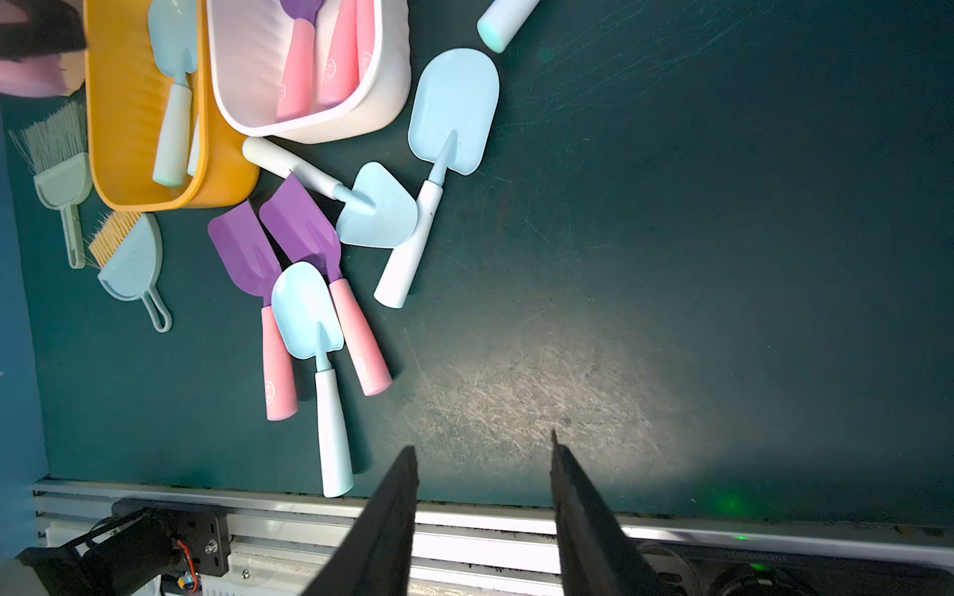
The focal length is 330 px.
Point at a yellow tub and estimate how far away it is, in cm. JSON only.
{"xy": [127, 88], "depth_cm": 35.8}
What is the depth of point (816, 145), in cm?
21.2
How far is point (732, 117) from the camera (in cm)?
22.5
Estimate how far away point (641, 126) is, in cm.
24.1
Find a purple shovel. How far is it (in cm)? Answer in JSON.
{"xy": [236, 232], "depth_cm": 34.0}
